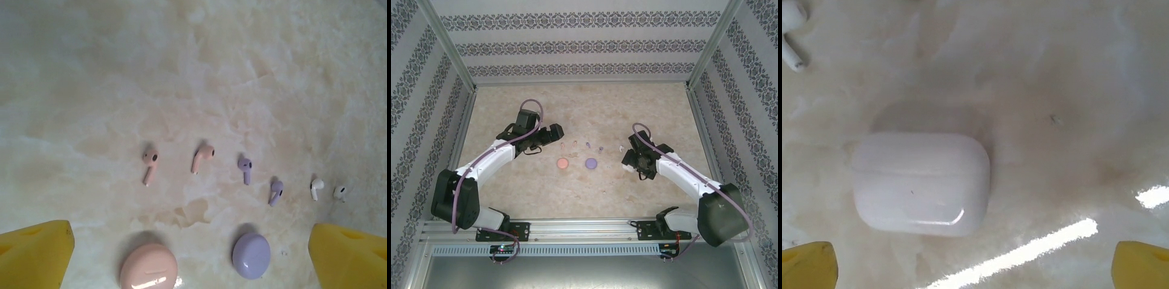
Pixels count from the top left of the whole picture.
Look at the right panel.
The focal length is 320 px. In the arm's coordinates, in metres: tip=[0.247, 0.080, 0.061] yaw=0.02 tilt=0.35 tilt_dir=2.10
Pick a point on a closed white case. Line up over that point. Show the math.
Closed white case: pixel (920, 182)
Where the gripper would land: (993, 198)
Offset right in the picture ≈ -0.031 m
Offset up in the picture ≈ 0.010 m
Picture right, in the arm's axes = (cos(yaw), sin(yaw)) = (cos(0.02), sin(0.02)) = (1.000, 0.020)
Picture up, in the arm's axes = (-sin(yaw), cos(yaw)) = (-0.020, 1.000)
Move = offset right × picture right + offset up × picture up = -0.031 × (1.000, 0.020) + 0.010 × (-0.020, 1.000) = (-0.031, 0.009) m
Goal = tip + move = (0.247, 0.080) + (-0.031, 0.009) = (0.216, 0.089) m
Length of the move = √((-0.031)² + 0.009²) = 0.032 m
Lined up before moving (within 0.02 m)? 0.032 ≥ 0.02, so no
